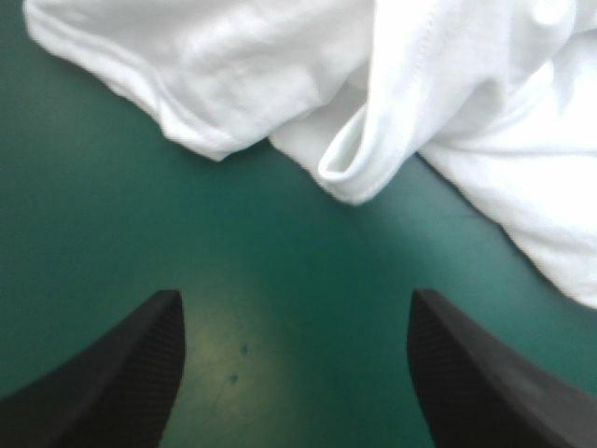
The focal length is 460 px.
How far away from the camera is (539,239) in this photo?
0.623ft

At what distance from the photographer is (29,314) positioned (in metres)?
0.230

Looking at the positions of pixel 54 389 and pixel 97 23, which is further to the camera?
pixel 97 23

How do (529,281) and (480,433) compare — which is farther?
(529,281)

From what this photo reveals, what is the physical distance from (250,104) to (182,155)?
4.2cm

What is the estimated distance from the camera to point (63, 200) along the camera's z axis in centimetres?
22.7

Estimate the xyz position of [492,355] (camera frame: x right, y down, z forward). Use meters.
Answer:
(0.036, 0.028, 0.085)

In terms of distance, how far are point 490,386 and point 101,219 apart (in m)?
0.196

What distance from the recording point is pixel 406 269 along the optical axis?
0.669 feet

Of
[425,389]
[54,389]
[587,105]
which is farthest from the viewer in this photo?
[587,105]

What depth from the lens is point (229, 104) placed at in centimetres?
20.8

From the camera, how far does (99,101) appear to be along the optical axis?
0.224 m

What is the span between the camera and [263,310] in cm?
21.3

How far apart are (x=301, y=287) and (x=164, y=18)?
5.43 inches

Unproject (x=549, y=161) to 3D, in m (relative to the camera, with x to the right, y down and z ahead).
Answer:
(0.105, -0.016, 0.191)

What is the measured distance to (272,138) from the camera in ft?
0.690

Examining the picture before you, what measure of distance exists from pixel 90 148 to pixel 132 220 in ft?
0.135

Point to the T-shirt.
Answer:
(373, 140)
